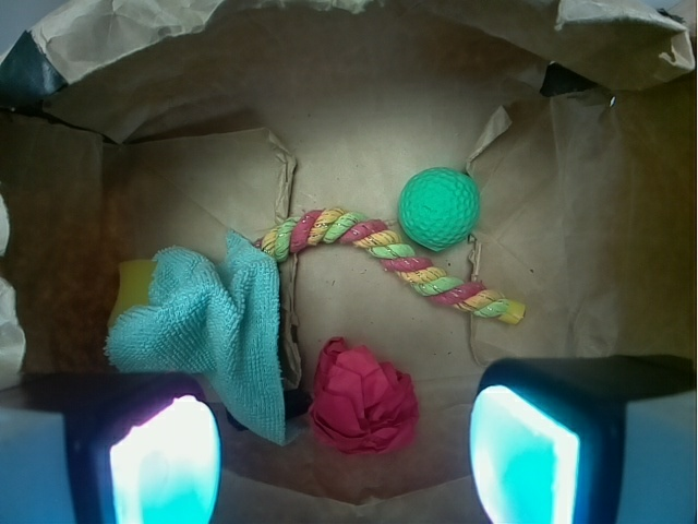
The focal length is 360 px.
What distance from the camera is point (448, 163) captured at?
201mm

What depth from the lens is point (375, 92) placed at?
19.3cm

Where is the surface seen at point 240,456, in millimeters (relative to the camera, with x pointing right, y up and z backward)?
(-53, -110, -203)

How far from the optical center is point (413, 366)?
20.7 cm

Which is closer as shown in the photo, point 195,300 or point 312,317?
point 195,300

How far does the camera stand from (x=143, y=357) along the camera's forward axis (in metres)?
0.14

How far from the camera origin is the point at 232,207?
0.20m

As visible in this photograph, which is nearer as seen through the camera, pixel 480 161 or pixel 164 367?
pixel 164 367

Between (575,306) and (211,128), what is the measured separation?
0.22 metres

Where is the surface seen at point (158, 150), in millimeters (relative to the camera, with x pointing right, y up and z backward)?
(-98, 66, -199)

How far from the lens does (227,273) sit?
0.574 ft

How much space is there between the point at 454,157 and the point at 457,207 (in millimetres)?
51

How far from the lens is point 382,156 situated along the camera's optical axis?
204 mm

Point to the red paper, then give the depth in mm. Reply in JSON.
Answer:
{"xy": [365, 409], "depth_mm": 180}

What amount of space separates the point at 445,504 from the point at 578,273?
15.5 cm

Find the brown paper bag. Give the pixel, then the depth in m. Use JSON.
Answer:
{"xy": [371, 98], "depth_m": 0.195}

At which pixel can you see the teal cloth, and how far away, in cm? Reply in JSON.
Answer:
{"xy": [213, 321], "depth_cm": 14.6}

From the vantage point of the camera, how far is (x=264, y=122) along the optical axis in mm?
198

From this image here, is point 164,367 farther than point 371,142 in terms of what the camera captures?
No

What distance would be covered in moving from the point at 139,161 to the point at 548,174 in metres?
0.23
